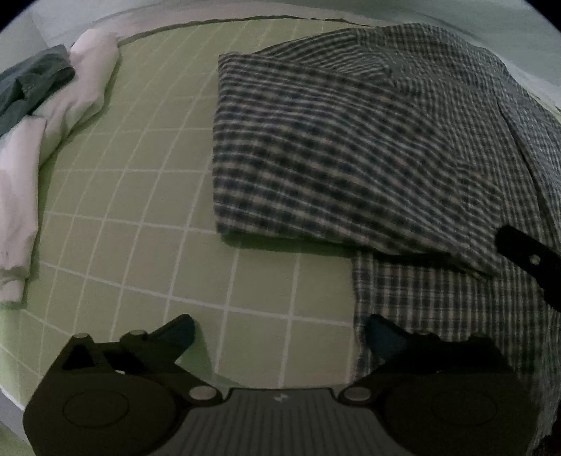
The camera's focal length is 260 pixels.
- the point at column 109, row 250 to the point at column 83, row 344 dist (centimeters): 12.3
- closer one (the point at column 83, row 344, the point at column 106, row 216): point at column 83, row 344
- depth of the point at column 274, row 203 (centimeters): 16.1
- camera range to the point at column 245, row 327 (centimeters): 15.4
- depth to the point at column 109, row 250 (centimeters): 17.2
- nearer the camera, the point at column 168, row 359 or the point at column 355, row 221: point at column 168, row 359
